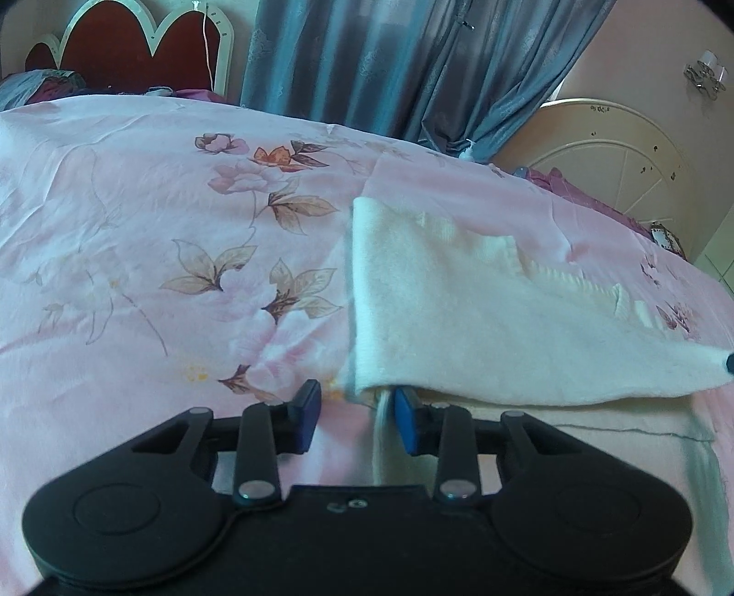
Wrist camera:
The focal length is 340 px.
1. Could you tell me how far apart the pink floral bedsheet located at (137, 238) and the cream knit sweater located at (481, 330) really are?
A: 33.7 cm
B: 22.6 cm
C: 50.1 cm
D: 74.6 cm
B
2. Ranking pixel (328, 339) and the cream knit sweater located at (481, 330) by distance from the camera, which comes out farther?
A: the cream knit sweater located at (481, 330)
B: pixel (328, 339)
A
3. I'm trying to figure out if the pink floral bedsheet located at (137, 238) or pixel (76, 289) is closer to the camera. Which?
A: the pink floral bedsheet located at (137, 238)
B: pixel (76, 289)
B
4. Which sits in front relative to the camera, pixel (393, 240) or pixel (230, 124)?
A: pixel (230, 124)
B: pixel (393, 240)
B
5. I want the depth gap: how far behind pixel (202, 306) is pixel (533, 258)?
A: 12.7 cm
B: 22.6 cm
A
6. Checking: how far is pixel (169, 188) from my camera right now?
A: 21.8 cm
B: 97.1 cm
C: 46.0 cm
A
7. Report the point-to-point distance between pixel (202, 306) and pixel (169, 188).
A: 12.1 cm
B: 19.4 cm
A
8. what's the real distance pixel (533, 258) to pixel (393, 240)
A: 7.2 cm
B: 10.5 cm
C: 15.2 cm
C
